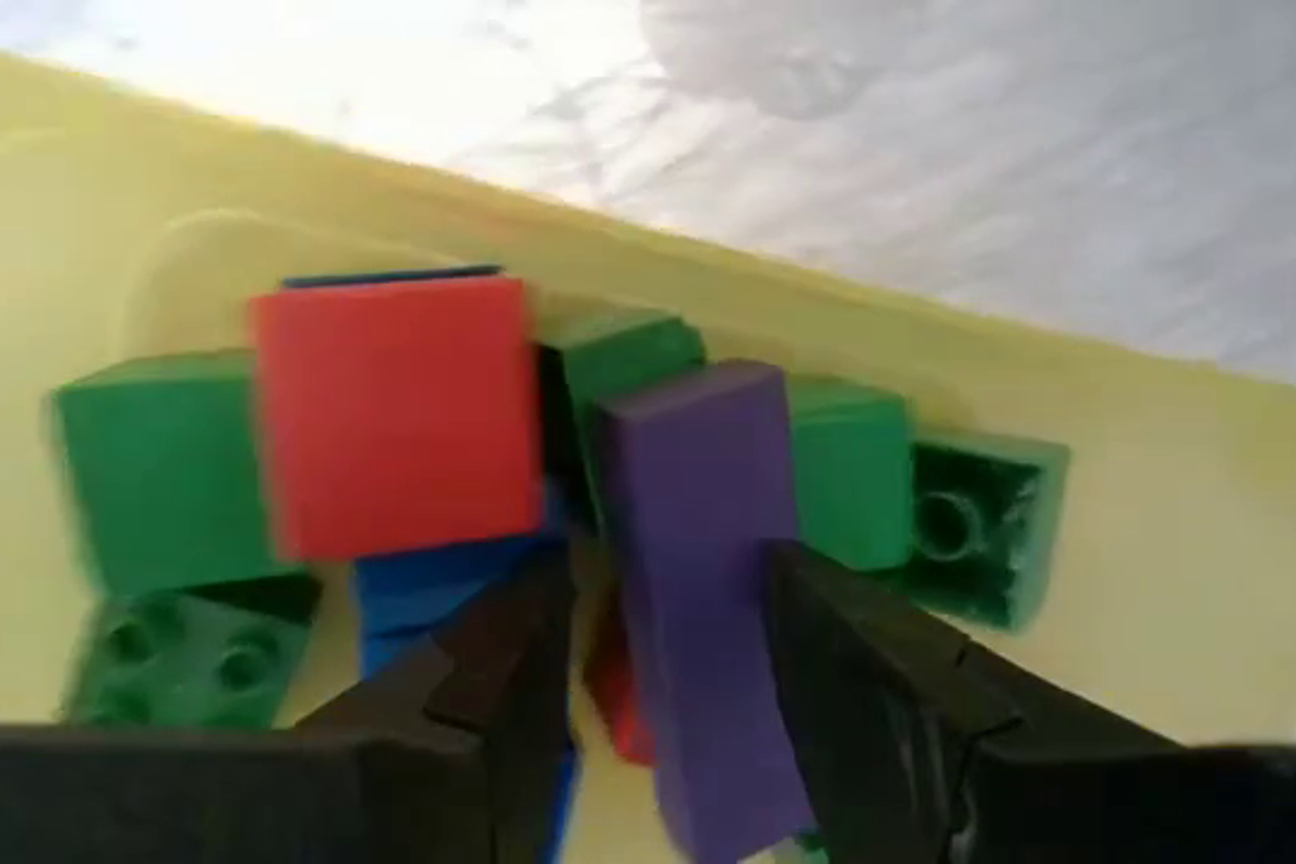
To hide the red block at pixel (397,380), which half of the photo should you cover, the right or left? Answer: left
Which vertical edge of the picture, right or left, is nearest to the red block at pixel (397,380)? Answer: left
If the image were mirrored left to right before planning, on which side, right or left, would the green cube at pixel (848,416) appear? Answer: left
